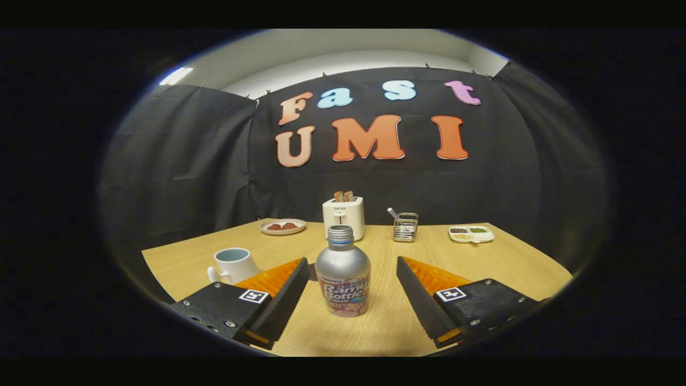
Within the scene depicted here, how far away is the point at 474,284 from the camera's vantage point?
0.07 meters

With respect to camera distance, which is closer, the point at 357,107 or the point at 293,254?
the point at 293,254

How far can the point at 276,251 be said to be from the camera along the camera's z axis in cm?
49.8

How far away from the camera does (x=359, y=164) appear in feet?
2.75

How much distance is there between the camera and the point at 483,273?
27.9 cm

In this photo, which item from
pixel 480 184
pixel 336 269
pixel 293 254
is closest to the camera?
pixel 336 269

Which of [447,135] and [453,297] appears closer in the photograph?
[453,297]

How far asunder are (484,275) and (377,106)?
89.3 centimetres

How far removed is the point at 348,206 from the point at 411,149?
0.44m

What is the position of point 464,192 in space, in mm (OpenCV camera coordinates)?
(550, -43, 708)

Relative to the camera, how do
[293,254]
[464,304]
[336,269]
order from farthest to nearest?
1. [293,254]
2. [336,269]
3. [464,304]

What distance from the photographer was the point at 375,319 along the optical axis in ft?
0.68

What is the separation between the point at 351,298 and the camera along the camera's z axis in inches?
7.96

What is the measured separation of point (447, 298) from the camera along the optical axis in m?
0.07

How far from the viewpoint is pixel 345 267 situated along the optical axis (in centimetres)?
19.2

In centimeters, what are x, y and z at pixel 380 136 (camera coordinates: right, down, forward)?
(15.2, -34.9, 78.0)

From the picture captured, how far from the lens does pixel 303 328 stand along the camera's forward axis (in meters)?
0.19

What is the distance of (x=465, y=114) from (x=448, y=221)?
0.63 m

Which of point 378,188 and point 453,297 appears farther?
point 378,188

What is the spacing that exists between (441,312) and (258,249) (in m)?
0.58

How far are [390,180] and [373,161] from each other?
132mm

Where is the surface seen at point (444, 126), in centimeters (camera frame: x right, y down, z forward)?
(45.4, -40.0, 67.7)

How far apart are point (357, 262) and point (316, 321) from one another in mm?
144
